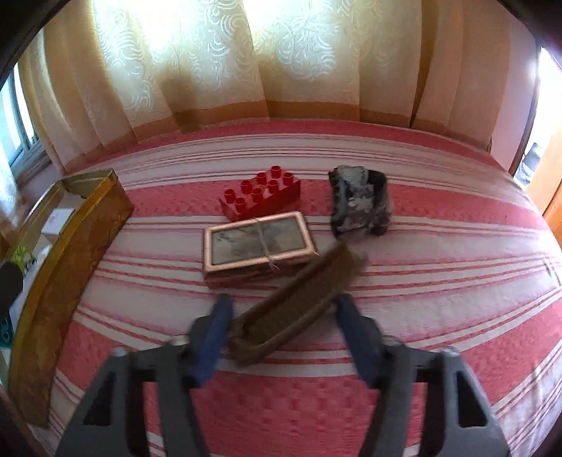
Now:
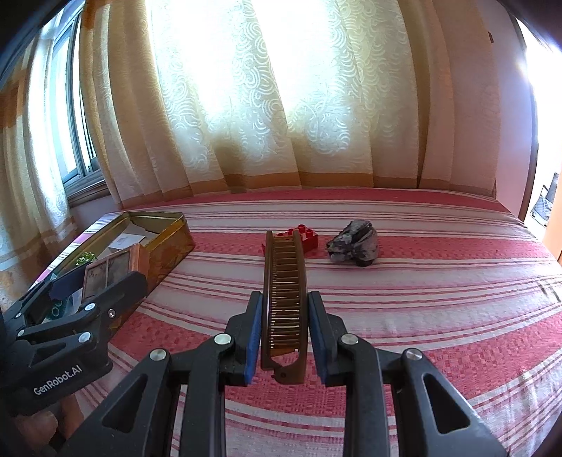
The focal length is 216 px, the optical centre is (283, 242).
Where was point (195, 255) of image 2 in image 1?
[134, 223]
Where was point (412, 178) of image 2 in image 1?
[406, 116]
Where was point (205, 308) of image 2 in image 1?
[149, 310]
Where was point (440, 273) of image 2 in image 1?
[460, 240]
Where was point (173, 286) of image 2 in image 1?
[109, 276]
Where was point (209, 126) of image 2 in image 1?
[154, 57]
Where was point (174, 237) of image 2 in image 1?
[103, 204]
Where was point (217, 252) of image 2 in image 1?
[161, 215]
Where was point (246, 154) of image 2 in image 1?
[199, 83]
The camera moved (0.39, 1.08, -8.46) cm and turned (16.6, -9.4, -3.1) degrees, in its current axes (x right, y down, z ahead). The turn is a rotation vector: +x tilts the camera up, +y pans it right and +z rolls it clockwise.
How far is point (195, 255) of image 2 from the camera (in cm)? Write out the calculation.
Match in image 1: (134, 223)
Lens distortion: too large to triangulate
Depth by eye ~ 28.6 cm
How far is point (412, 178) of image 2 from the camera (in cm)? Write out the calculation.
Match in image 1: (406, 116)
Lens distortion: too large to triangulate
Depth by eye ~ 38.7 cm
